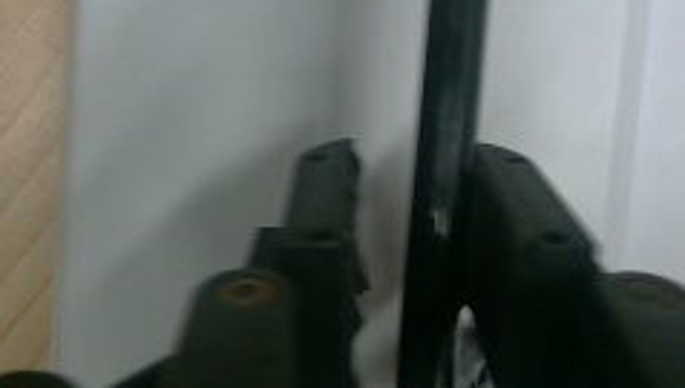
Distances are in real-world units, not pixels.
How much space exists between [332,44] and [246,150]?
3.1cm

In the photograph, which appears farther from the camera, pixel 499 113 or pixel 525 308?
pixel 499 113

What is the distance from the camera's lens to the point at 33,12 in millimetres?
150

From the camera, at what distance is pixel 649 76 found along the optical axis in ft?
0.428

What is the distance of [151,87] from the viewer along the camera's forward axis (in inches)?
5.48

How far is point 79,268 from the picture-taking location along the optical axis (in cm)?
14.3

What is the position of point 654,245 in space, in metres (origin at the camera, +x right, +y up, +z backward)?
(0.068, -0.011, -0.134)

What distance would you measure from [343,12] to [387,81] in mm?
18

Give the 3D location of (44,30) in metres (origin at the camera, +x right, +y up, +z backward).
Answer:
(-0.072, 0.040, -0.150)

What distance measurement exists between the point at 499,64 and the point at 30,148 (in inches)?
4.42

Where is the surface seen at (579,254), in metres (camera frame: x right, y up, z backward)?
(0.028, -0.007, -0.073)

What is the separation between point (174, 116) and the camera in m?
0.140

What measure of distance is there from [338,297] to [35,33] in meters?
0.114

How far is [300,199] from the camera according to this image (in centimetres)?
9.3

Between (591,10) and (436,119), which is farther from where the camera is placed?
(591,10)

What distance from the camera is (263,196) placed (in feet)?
0.469

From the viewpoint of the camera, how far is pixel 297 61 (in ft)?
0.459

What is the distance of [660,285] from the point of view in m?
0.072

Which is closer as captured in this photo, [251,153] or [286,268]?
[286,268]
